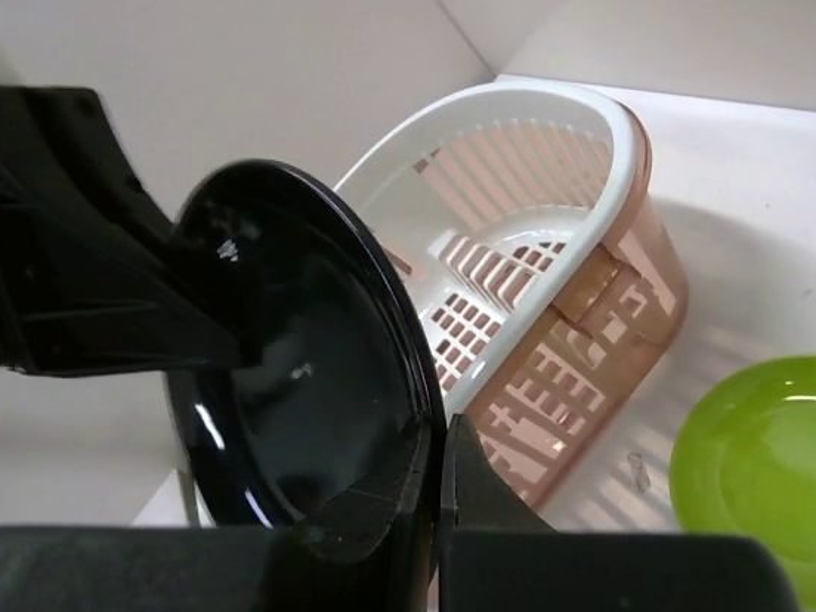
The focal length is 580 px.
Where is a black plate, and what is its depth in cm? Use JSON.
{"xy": [280, 435], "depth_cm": 21.2}
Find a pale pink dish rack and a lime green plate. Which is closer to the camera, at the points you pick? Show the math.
Pale pink dish rack: at (506, 203), depth ≈ 58.2 cm
Lime green plate: at (799, 457), depth ≈ 34.6 cm
Comparison: 34.6 < 58.2
Closer: lime green plate
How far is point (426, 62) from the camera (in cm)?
77.7
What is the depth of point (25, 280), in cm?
20.2
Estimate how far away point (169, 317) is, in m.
0.208
